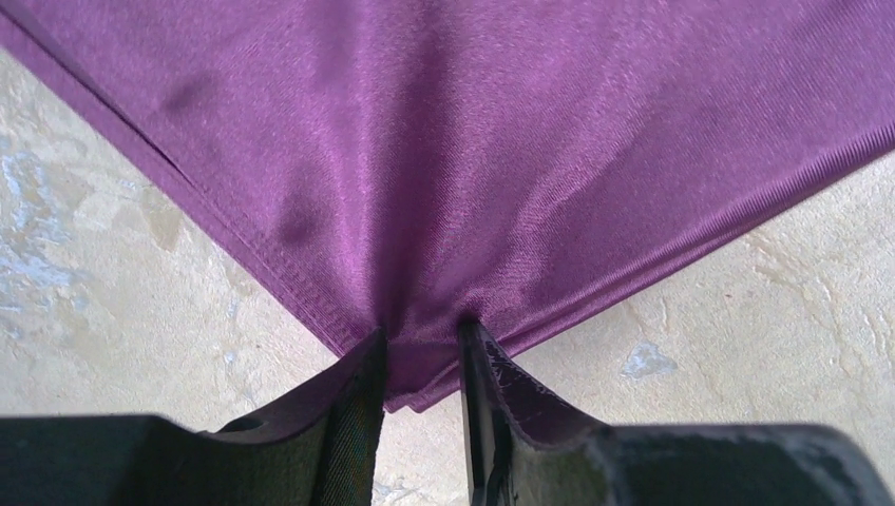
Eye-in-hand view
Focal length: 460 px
How far ahead, along the approach direction, is the cloth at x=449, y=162 from the gripper fingers (inches)? Around 0.7 inches.
